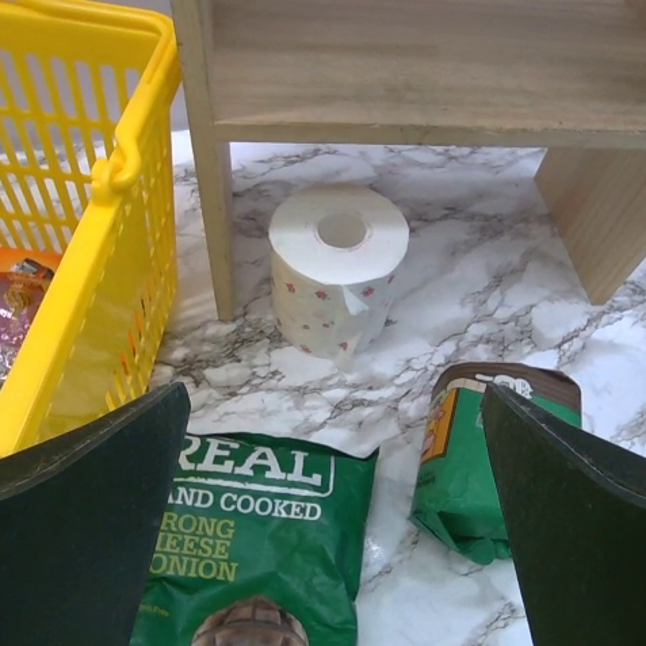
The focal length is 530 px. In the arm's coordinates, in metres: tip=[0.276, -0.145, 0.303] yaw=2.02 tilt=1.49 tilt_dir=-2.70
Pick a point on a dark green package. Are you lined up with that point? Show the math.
Dark green package: at (257, 562)
Where the gripper would land if lowered straight down: (297, 574)
Gap right in the picture ≈ -0.026 m
Gap up in the picture ≈ 0.007 m
Picture right, in the arm's axes = (cos(yaw), sin(yaw)) = (cos(2.02), sin(2.02)) = (-0.434, 0.901)
Picture up, in the arm's axes = (-sin(yaw), cos(yaw)) = (-0.901, -0.434)
Move = gap right × picture right + gap up × picture up = -0.026 × (-0.434, 0.901) + 0.007 × (-0.901, -0.434) = (0.005, -0.026) m
Goal = tip + move = (0.276, -0.145) + (0.005, -0.026) = (0.281, -0.171) m
Distance to move = √(0.005² + (-0.026)²) = 0.026 m
Lined up (within 0.02 m)? 0.026 ≥ 0.02, so no
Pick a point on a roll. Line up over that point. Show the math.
Roll: at (339, 236)
Where the gripper would land if lowered straight down: (297, 574)
Gap right in the picture ≈ 0.015 m
Gap up in the picture ≈ 0.241 m
Picture right, in the arm's axes = (cos(yaw), sin(yaw)) = (cos(2.02), sin(2.02)) = (-0.434, 0.901)
Picture up, in the arm's axes = (-sin(yaw), cos(yaw)) = (-0.901, -0.434)
Move = gap right × picture right + gap up × picture up = 0.015 × (-0.434, 0.901) + 0.241 × (-0.901, -0.434) = (-0.224, -0.091) m
Goal = tip + move = (0.276, -0.145) + (-0.224, -0.091) = (0.052, -0.236) m
Distance to move = √((-0.224)² + (-0.091)²) = 0.242 m
Already lined up (within 0.02 m)? 0.242 ≥ 0.02, so no
